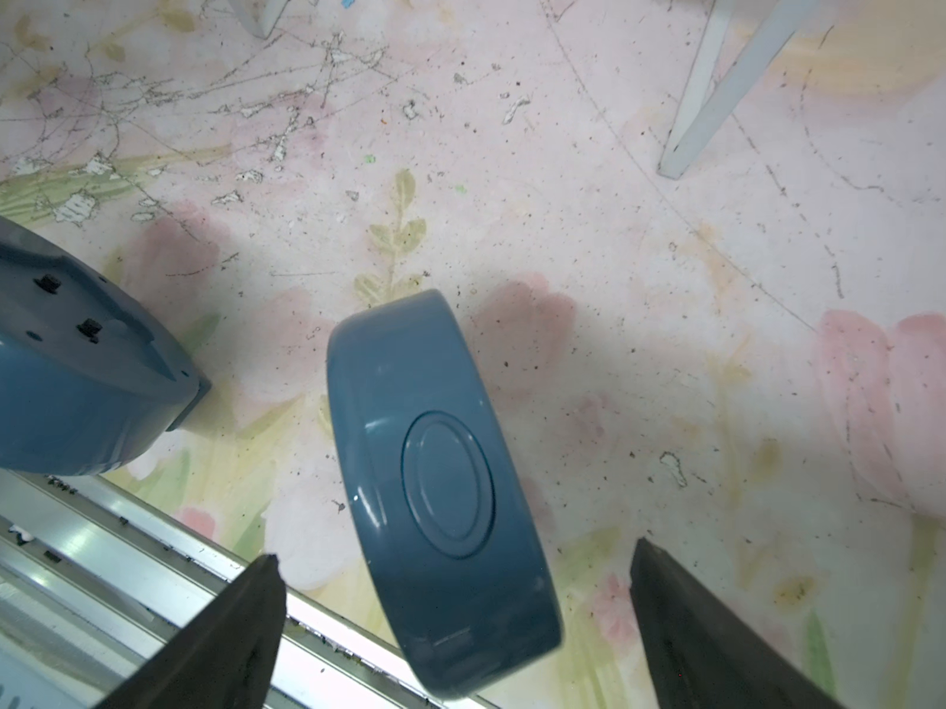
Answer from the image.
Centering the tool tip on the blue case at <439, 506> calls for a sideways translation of 4 millimetres to the left.
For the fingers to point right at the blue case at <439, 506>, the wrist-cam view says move up.
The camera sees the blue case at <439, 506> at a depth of 90 millimetres.
